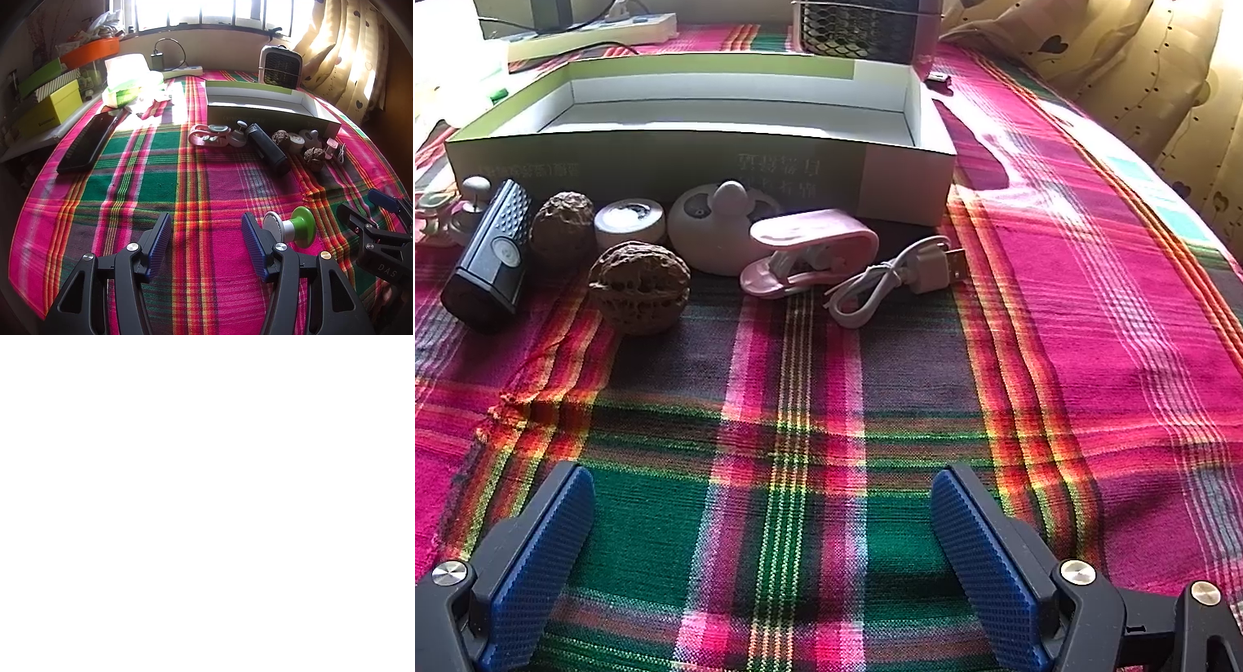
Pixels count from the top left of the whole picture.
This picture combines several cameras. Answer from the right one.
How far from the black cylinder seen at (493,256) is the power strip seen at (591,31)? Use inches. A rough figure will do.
~18in

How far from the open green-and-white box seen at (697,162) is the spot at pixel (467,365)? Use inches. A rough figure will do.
~5in

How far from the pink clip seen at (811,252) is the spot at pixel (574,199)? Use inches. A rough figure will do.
~4in

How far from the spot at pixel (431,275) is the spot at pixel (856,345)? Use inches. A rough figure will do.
~7in

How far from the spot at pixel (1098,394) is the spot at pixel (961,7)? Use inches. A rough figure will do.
~23in

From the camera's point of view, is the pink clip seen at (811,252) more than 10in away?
no

